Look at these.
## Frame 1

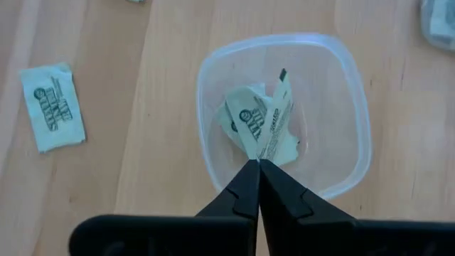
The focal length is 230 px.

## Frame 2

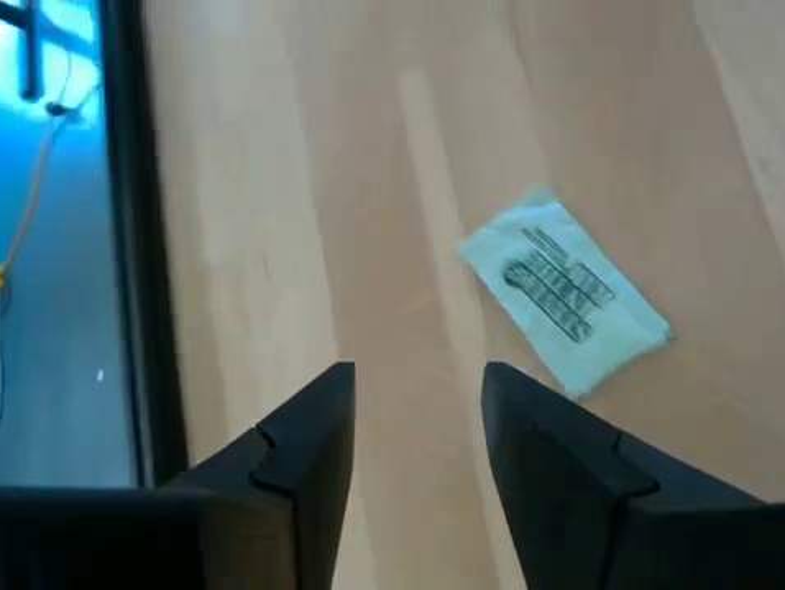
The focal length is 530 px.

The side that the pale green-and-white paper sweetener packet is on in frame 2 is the right.
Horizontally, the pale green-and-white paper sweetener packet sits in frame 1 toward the left.
